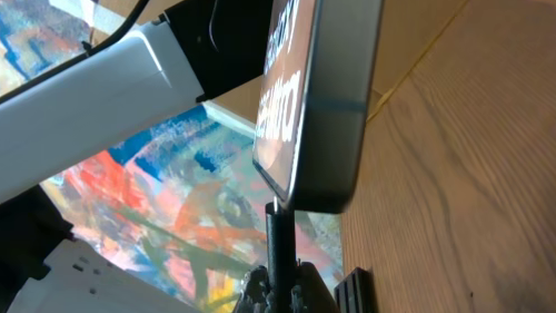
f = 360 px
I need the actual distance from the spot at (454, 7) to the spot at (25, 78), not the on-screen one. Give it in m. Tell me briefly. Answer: 0.910 meters
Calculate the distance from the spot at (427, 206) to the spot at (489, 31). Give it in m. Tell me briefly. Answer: roughly 0.275 meters
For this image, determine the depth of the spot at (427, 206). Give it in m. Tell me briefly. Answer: Its depth is about 0.463 meters.
